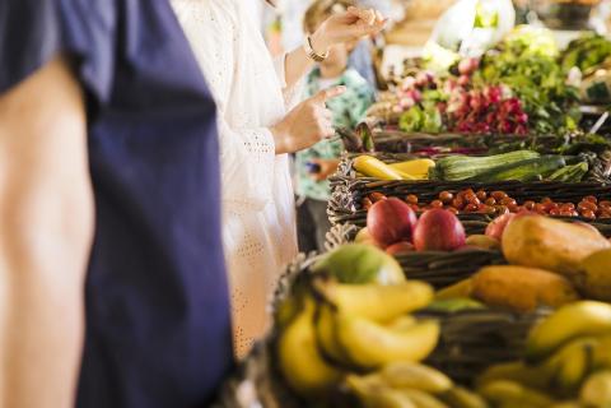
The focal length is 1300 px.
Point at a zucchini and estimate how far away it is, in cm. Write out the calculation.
Location: (476, 165)
Edges: (430, 172), (539, 153)
Size in the image = sqrt((539 - 430)^2 + (172 - 153)^2) = 111 px
Real size: about 20.4 cm
Depth = focal length * real size / size in the image = 1300 * 20.4 / 111 = 238.9 cm
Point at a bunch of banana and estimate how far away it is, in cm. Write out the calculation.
Location: (351, 332)
Edges: (278, 353), (432, 298)
Size in the image = sqrt((432 - 278)^2 + (353 - 298)^2) = 164 px
Real size: about 17.3 cm
Depth = focal length * real size / size in the image = 1300 * 17.3 / 164 = 137.1 cm
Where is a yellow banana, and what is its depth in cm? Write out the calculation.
Location: (378, 298)
Edges: (326, 297), (432, 298)
Size in the image = sqrt((432 - 326)^2 + (298 - 297)^2) = 106 px
Real size: about 11.7 cm
Depth = focal length * real size / size in the image = 1300 * 11.7 / 106 = 143.5 cm
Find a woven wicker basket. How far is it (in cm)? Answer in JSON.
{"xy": [517, 190], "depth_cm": 230.9}
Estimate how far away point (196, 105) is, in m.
1.40
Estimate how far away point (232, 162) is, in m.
2.02
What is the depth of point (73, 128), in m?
1.33
